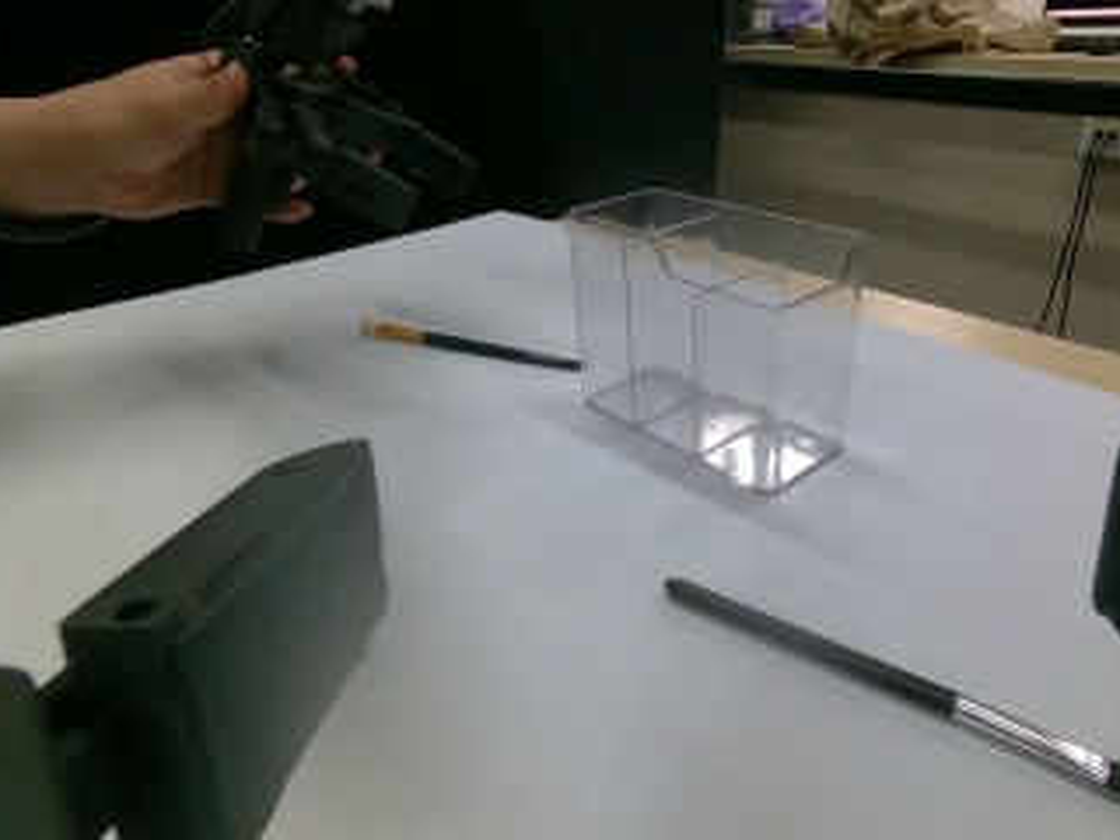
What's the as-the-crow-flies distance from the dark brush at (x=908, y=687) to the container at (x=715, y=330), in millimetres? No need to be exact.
I'd say 148 mm.
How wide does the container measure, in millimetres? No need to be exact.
It measures about 132 mm.
